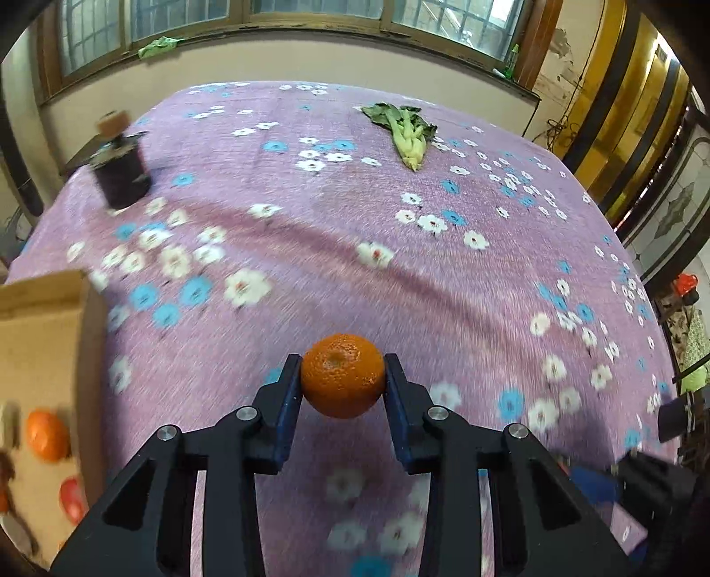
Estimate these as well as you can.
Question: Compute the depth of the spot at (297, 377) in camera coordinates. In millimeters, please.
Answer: The camera is 104 mm from the spot at (297, 377).

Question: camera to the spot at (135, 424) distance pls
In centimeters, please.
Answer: That's 10.7 cm.

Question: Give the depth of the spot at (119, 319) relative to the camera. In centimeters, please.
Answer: The spot at (119, 319) sits about 13.8 cm away.

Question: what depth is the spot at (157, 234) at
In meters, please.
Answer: I'd say 0.167 m.

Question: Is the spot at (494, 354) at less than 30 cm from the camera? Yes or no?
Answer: yes

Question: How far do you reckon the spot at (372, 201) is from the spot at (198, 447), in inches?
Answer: It comes to 8.5 in.

